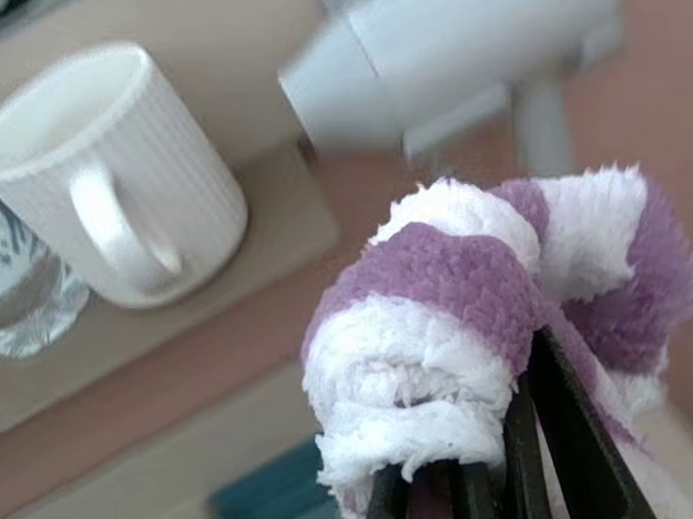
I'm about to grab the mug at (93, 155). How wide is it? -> roughly 117mm
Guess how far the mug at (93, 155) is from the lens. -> Close to 281mm.
